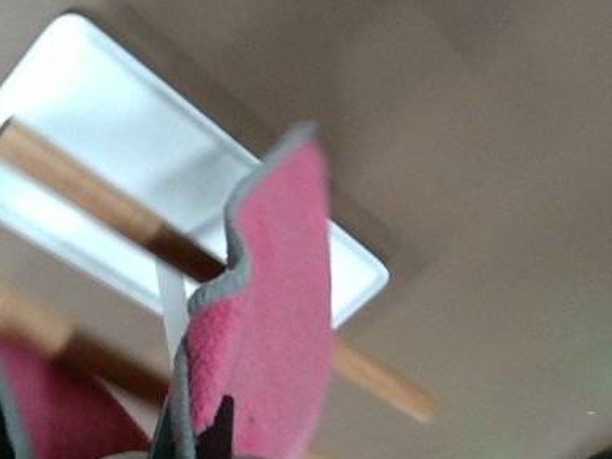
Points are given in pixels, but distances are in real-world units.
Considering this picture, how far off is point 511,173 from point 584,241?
0.088m

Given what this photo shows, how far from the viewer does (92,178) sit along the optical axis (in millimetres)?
198

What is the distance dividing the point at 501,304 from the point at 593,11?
0.643 ft

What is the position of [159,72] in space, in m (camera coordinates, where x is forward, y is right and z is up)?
(0.288, -0.071, 0.076)

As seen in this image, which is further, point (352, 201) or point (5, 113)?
point (352, 201)

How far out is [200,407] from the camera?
144mm

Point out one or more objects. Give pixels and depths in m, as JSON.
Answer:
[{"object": "tray", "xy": [99, 113], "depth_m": 0.285}, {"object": "cloth", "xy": [278, 293], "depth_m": 0.199}]

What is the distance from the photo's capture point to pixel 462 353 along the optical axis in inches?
17.94

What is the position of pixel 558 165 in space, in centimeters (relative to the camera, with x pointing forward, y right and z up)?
(38.8, 15.1, 3.9)

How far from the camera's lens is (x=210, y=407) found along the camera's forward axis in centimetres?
14.5

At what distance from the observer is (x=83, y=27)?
0.860ft

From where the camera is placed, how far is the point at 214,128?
1.010ft

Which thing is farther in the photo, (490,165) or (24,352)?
(490,165)

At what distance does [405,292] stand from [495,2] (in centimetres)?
18.2

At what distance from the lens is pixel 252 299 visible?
0.180m

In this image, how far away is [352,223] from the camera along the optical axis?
36.8cm

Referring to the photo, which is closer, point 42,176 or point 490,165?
point 42,176

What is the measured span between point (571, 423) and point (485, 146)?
29.7cm
